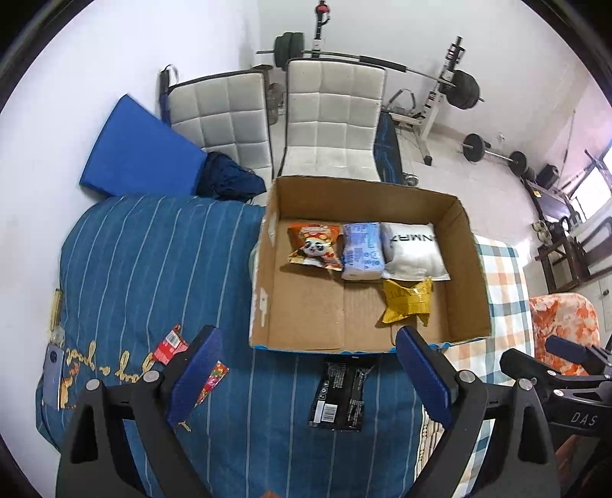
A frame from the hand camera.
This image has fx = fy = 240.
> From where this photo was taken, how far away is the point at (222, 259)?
Approx. 39.7 centimeters.
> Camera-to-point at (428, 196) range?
Approx. 35.9 centimeters.
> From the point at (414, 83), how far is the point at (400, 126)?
Approx. 47.6 centimeters.
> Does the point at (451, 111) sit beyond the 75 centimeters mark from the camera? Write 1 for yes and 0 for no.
1
